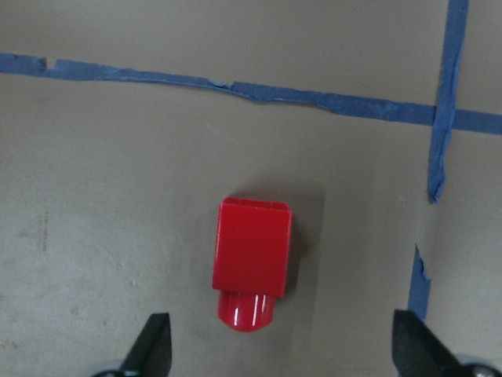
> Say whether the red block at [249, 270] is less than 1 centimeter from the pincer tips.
No.
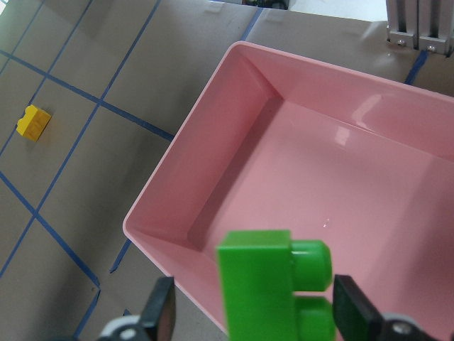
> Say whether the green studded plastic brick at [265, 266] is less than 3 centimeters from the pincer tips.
Yes.
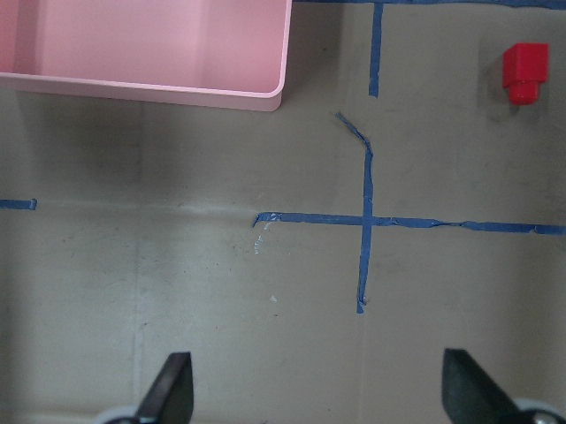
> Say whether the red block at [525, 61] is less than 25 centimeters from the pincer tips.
No.
